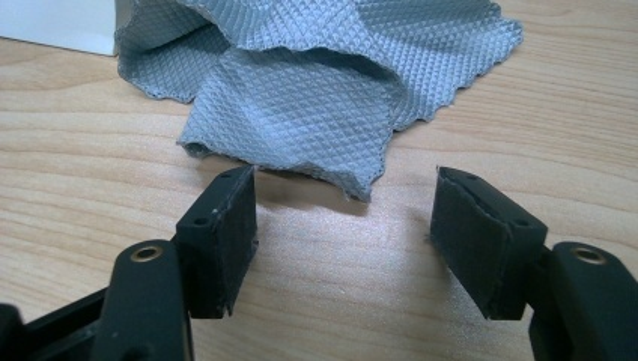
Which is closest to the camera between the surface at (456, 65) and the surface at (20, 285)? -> the surface at (20, 285)
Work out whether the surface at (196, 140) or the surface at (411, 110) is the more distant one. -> the surface at (411, 110)
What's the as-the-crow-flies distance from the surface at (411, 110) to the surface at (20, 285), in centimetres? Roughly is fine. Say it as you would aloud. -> fourteen centimetres
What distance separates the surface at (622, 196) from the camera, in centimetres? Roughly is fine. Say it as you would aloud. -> eleven centimetres
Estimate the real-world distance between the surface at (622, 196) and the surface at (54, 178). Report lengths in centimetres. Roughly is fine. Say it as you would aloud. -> twenty centimetres
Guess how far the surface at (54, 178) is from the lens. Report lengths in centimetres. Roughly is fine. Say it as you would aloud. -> twelve centimetres
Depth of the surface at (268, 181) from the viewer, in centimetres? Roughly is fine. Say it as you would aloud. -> twelve centimetres
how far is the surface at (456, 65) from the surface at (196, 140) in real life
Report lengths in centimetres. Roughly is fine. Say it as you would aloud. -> eleven centimetres
